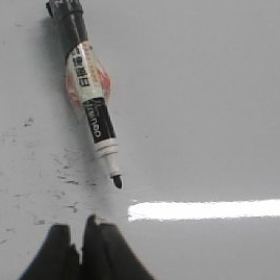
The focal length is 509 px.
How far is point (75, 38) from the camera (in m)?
0.33
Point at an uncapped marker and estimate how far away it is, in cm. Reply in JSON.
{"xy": [86, 84], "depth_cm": 32.3}
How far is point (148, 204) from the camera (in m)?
0.33
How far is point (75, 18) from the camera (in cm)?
33.1
